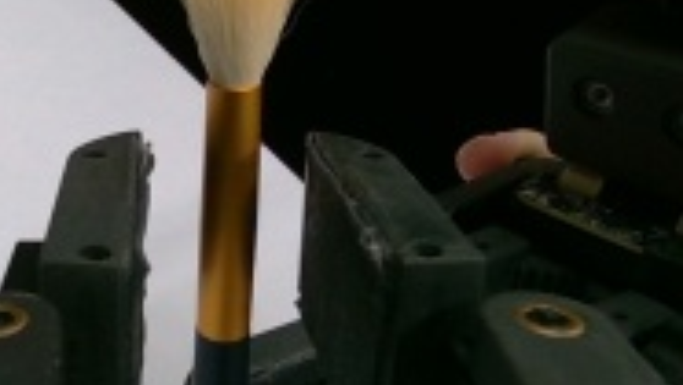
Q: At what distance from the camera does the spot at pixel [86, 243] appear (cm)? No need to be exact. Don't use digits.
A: Eight centimetres
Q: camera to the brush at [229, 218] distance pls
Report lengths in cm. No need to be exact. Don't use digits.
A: Ten centimetres
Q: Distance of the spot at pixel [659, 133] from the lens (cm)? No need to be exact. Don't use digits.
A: Seventeen centimetres
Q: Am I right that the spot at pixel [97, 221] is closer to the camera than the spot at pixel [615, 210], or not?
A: Yes
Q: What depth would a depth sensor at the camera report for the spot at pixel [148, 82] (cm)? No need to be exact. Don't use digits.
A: Forty-nine centimetres
